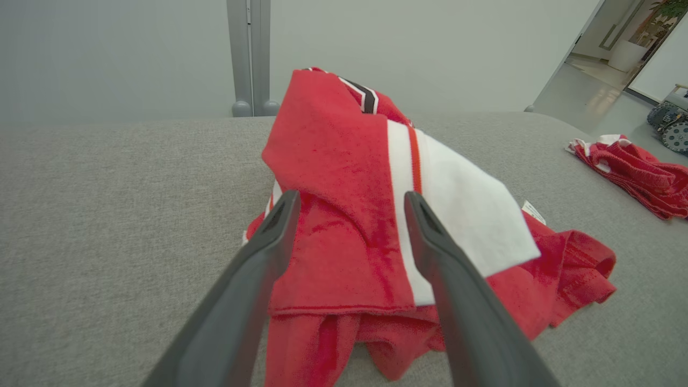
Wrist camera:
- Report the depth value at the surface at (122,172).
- 7.9 inches from the camera.
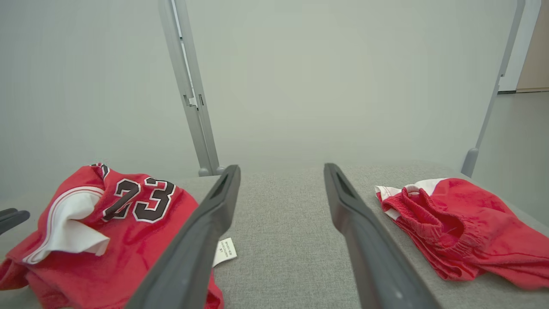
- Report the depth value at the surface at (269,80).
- 25.8 inches from the camera.
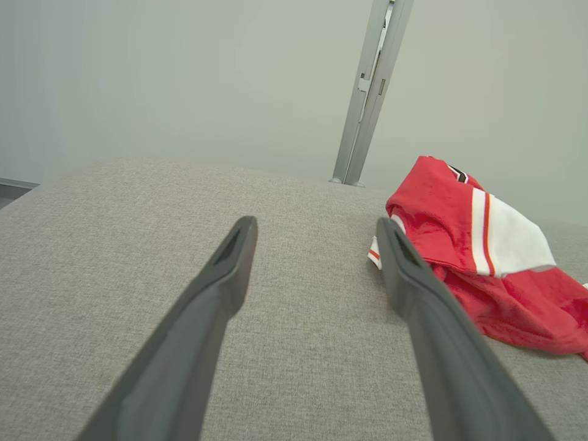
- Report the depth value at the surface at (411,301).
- 3.0 inches from the camera.
